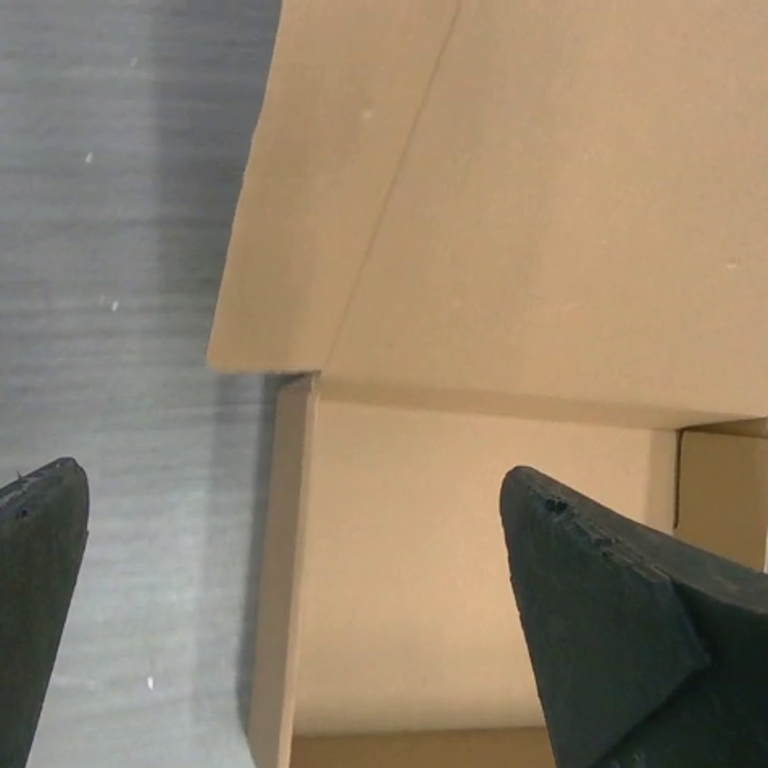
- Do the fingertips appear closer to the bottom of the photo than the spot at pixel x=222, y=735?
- No.
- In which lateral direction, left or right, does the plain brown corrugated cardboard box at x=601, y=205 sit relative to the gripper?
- Right.
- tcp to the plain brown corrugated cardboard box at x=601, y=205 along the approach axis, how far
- ~136 millimeters.
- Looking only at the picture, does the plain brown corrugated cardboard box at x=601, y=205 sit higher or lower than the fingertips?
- Higher.
